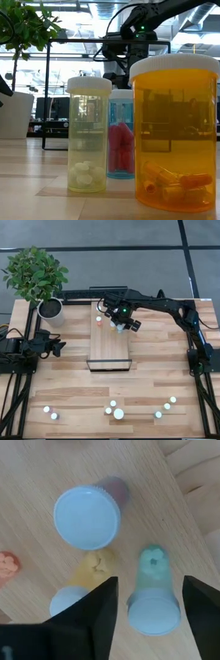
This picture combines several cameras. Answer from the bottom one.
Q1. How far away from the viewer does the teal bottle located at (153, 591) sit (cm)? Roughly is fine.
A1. roughly 10 cm

